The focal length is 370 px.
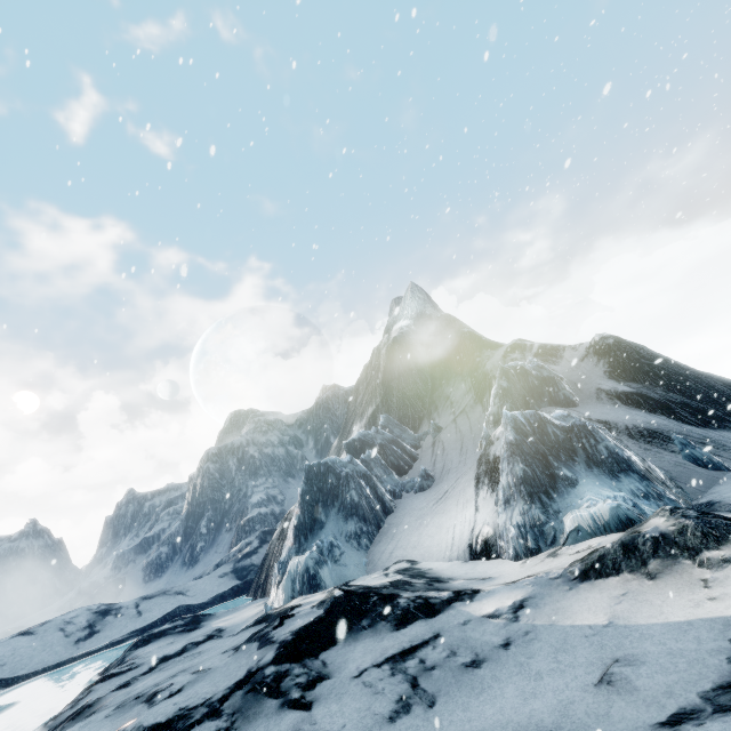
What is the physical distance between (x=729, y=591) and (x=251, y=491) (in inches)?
2504

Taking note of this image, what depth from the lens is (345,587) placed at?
467 inches

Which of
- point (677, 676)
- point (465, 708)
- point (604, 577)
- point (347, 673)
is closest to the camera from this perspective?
point (677, 676)

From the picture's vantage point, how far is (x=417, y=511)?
22.2m

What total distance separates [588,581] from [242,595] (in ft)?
99.2

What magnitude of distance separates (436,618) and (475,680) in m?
2.82

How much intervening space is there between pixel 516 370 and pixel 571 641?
72.7 feet

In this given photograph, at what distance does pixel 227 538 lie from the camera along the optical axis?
55.3 m

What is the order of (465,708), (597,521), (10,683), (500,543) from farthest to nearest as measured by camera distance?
(10,683) > (500,543) > (597,521) > (465,708)

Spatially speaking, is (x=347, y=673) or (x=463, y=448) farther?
(x=463, y=448)

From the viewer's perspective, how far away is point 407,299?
58.7 m

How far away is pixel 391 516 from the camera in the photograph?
23062 millimetres

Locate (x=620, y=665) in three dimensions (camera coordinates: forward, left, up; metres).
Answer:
(5.55, -3.88, -4.56)

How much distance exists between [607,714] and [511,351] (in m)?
34.5

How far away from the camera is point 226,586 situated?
3653 cm

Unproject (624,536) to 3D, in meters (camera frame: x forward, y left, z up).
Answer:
(9.79, -6.93, -4.57)

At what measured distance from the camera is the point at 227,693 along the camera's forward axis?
791 centimetres

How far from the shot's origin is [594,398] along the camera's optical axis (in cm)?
2445

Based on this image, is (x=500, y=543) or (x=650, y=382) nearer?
(x=500, y=543)

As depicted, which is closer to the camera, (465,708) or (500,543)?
(465,708)

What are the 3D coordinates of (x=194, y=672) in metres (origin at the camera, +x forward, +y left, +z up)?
(9.81, 4.58, -8.23)

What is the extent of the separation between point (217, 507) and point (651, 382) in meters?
62.0

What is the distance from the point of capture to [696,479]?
16.2m
